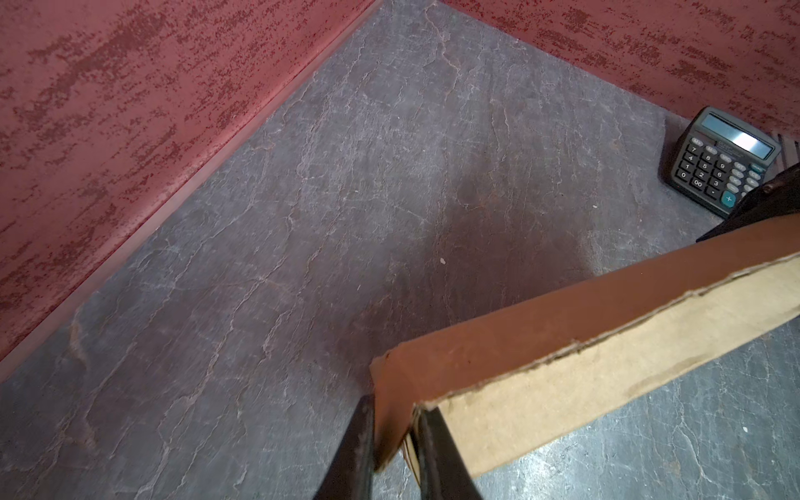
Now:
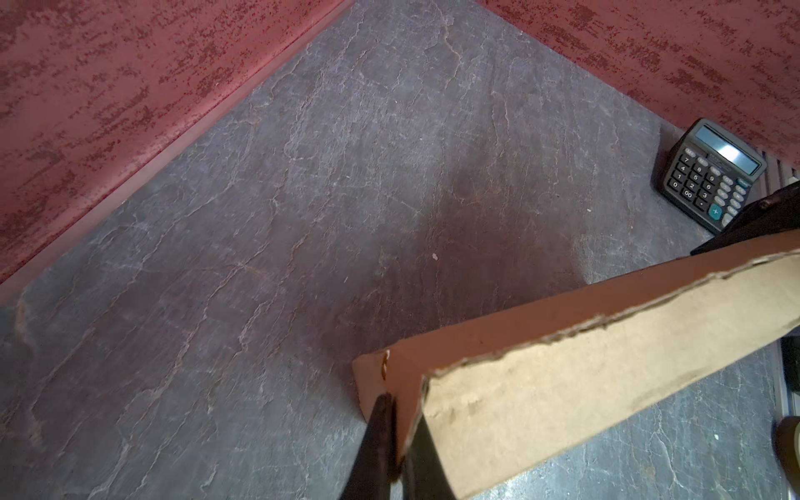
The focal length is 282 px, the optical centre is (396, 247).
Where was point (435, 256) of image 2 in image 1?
[443, 261]
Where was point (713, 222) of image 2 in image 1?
[727, 209]
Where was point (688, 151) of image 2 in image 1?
[695, 141]
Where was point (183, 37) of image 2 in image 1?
[204, 78]
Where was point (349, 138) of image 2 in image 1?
[356, 155]
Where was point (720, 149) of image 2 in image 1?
[729, 136]
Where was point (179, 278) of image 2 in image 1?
[208, 294]
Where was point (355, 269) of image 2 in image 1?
[367, 277]
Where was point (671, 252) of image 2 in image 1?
[683, 243]
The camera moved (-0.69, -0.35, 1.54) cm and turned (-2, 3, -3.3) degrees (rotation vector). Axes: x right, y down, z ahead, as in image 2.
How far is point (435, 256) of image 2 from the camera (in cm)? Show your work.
Same point in image 1: (443, 261)
Lens distortion: small
With the camera's turn undone = (443, 261) rotated by (2, -3, 3.3) degrees = (427, 253)
Parallax in x = 427 - 435 = -8 px, too small to triangulate
Depth ~ 30.8 cm
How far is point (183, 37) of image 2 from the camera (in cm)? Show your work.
Same point in image 1: (204, 78)
Lens distortion: small, but non-square pixels can throw off triangulation
Depth ~ 26.6 cm
